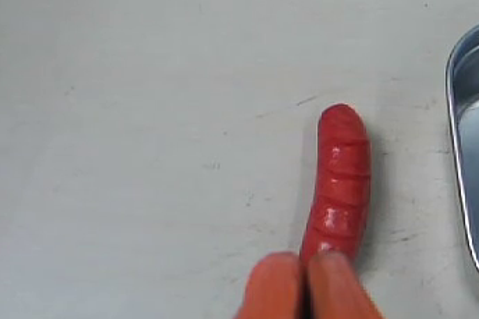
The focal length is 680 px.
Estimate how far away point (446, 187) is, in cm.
36.5
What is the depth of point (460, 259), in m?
0.348
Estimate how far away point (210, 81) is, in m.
0.392
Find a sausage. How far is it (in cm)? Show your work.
Pixel: (339, 185)
Opposite edges: (316, 179), (370, 186)
Apparent size = √((370 − 316)² + (186 − 179)²) = 54 px
Physical size ≈ 2.7 cm
Distance from the camera = focal length × physical size ÷ apparent size = 680 × 2.7 ÷ 54 = 34.0 cm
